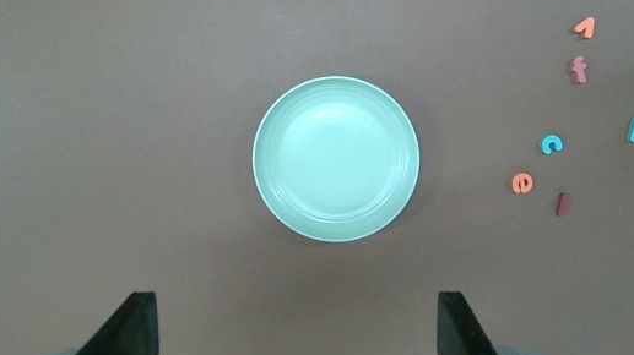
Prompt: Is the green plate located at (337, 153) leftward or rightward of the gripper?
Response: Right.

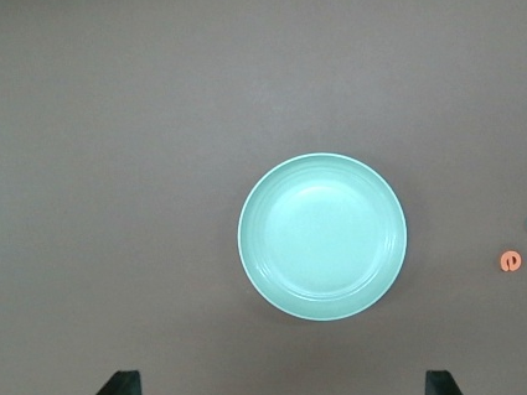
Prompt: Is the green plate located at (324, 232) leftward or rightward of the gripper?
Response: Right.

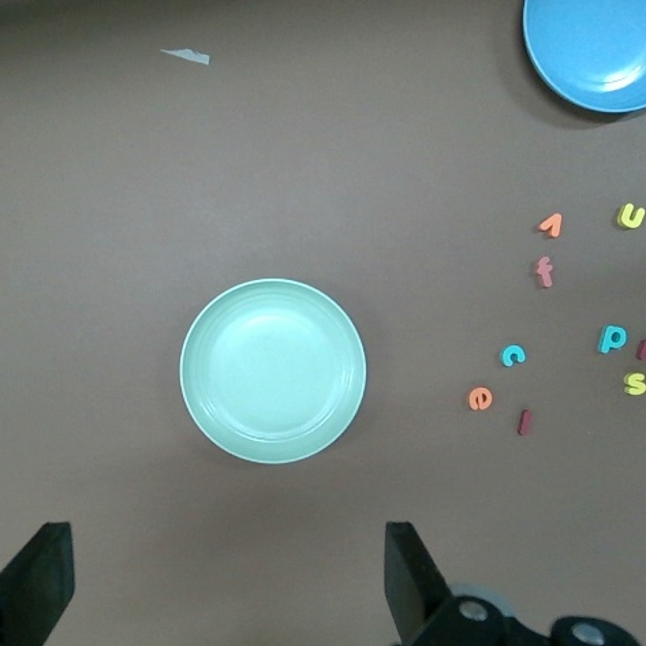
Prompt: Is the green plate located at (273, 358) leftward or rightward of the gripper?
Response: Right.

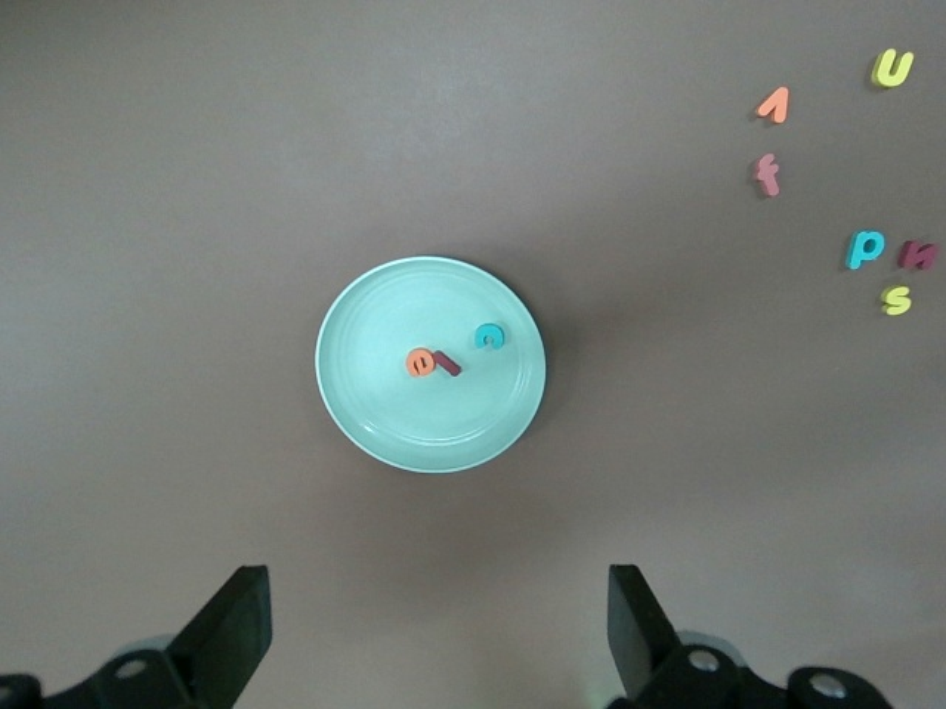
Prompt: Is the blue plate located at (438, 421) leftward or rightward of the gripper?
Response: Left.

